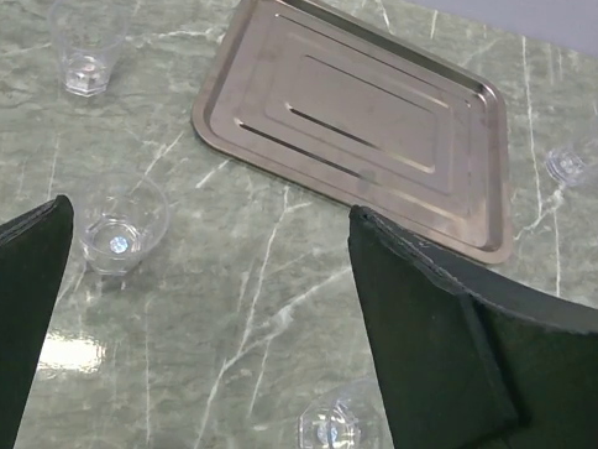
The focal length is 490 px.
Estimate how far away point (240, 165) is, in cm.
45.3
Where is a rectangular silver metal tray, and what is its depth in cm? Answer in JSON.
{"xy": [313, 97], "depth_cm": 52.1}
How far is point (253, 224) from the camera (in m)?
0.426
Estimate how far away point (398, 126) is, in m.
0.535
